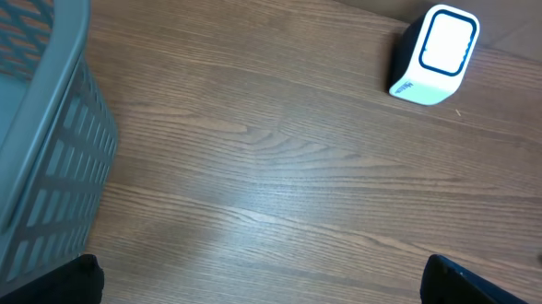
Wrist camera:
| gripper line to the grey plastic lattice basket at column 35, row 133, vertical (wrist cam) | Up 1.8 cm. |
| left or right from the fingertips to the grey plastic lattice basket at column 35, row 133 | Left. |
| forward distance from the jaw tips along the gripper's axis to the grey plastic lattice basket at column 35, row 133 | 8.0 cm. |
